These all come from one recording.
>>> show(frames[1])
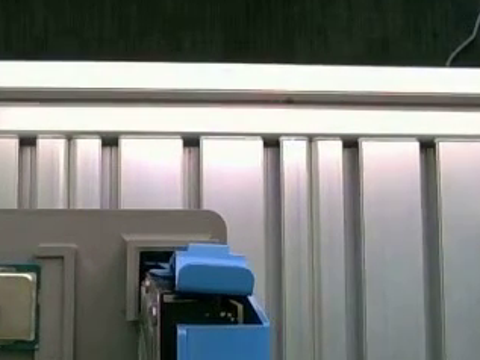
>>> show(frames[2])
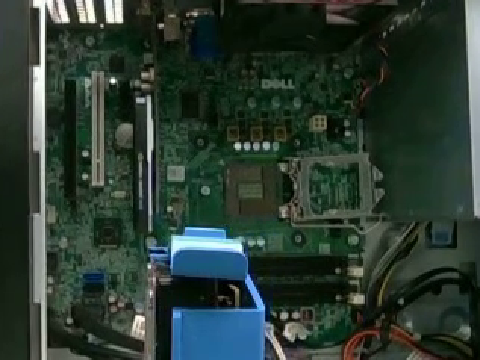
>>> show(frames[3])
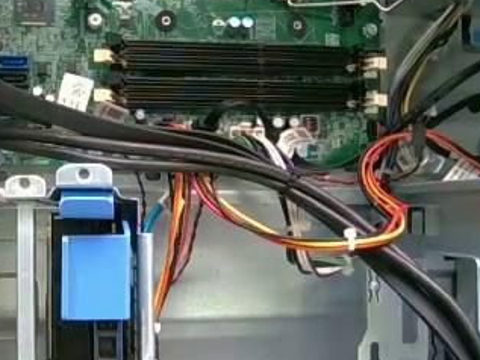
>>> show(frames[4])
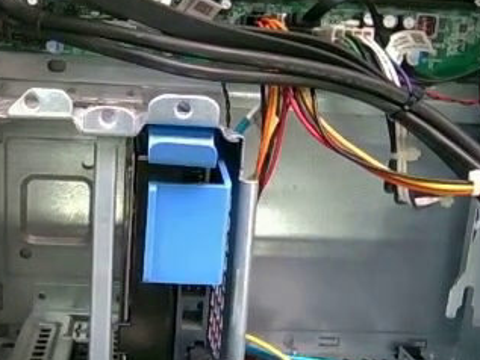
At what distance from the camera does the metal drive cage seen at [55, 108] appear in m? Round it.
roughly 0.14 meters
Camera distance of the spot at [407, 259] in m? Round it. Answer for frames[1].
roughly 0.31 meters
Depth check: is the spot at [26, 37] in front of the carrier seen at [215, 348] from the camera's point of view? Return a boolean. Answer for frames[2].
false
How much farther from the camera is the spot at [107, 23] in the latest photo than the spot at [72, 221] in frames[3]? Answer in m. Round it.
0.03 meters
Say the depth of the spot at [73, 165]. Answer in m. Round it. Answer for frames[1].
roughly 0.28 meters
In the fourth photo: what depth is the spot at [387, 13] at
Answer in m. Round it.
roughly 0.29 meters
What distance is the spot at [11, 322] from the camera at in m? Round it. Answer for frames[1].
roughly 0.25 meters
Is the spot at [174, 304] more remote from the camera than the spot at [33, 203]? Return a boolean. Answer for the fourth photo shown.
false
